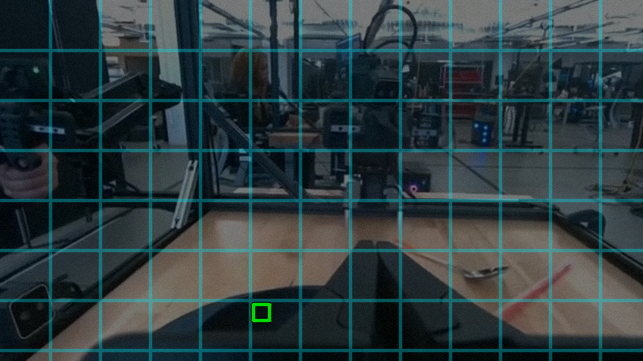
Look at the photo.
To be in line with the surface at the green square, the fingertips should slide 9.3 cm left.
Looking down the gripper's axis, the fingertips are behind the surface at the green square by 22.9 cm.
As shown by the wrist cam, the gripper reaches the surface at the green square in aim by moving down.
